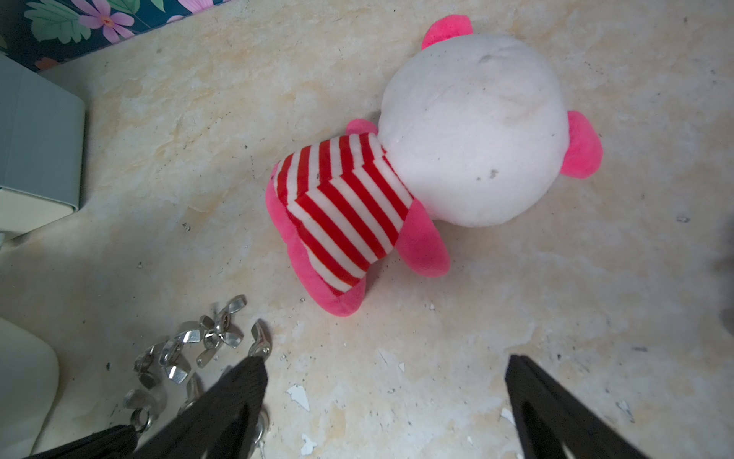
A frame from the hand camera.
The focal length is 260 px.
What's the lateral misalignment of the plush toy at <472, 145> relative to the jaws?
(A) right: 4.8 centimetres
(B) left: 4.8 centimetres
A
gripper cam: up or down to line up with the plush toy at <472, 145>?
(A) down
(B) up
B
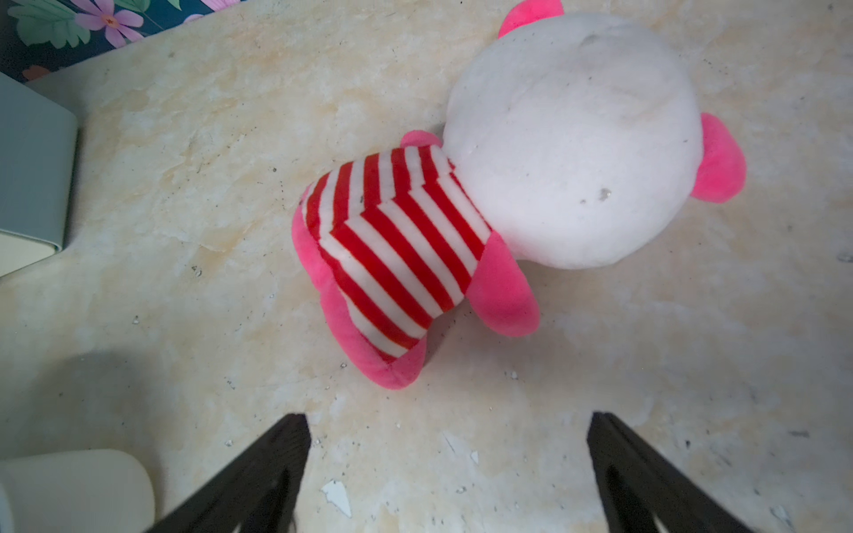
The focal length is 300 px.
What's the lateral misalignment of the plush toy at <582, 147> relative to the jaws?
(A) right: 5.0 centimetres
(B) left: 5.0 centimetres
A
gripper cam: up or down to line up with the plush toy at <582, 147>?
(A) up
(B) down
A
